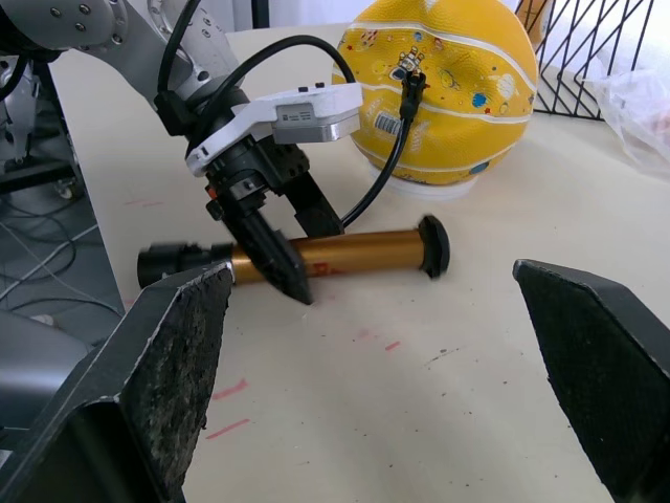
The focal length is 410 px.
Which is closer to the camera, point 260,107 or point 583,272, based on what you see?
point 583,272

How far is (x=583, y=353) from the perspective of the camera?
0.075m

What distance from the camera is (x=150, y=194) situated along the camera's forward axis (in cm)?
36.2

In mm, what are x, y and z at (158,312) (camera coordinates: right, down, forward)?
(-29, 11, 67)

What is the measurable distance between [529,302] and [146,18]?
0.795ft

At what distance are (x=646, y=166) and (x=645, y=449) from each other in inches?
19.73

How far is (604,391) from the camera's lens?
7.0 cm

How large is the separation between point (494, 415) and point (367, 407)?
70mm

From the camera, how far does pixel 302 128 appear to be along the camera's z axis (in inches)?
8.94

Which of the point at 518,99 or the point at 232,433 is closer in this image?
the point at 232,433

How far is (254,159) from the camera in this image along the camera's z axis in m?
0.242

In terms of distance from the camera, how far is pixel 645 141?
0.463 metres

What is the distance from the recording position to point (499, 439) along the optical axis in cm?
21.1

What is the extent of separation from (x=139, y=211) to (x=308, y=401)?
224 millimetres

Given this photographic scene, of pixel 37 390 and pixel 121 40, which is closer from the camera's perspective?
pixel 121 40

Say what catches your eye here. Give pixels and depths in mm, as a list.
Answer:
- thin black hose (392, 157): 320 mm

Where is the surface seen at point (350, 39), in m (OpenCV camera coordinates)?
(0.013, -0.181, 0.352)

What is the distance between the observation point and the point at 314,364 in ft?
0.790
